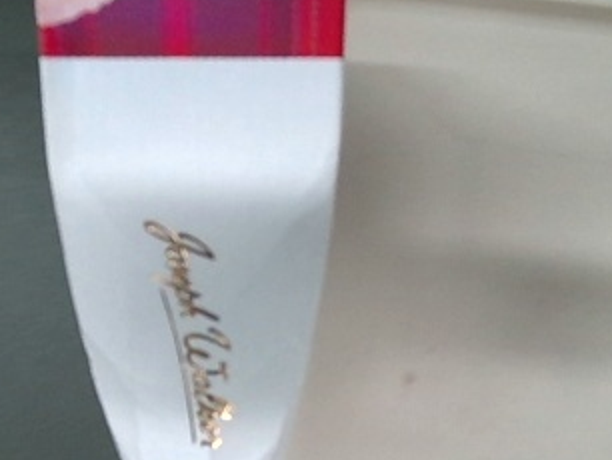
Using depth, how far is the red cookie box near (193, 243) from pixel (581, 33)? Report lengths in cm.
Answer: ~21 cm
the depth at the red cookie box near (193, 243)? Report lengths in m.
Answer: Estimated at 0.11 m.
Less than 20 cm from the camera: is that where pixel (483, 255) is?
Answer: no
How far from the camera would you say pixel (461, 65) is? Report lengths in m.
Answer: It's roughly 0.27 m from the lens.
